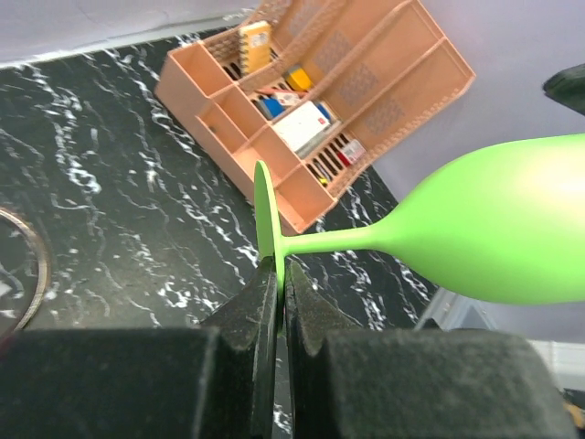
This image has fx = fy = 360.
the depth at the spot at x=491, y=420? Answer in a sentence.
Answer:
The camera is 2.9 centimetres from the spot at x=491, y=420.
Depth of the spot at x=492, y=325 from the viewer? Answer in a sentence.
Answer:
The camera is 84.9 centimetres from the spot at x=492, y=325.
Determine whether the spot at x=65, y=193 is positioned farther from the camera than the spot at x=542, y=52. Answer yes or no.
Answer:
no
Order the spot at x=547, y=124 and the spot at x=194, y=243 by distance to the camera: which is closest? Tell me briefly.
Answer:
Going with the spot at x=194, y=243.
Estimate the distance between the camera and the spot at x=289, y=94. Tell me briefly.
Answer:
71.9 centimetres or so.
Say how far the spot at x=542, y=52 is from the spot at x=547, y=124. Tell me briefly.
Answer:
Estimated: 12.3 centimetres.
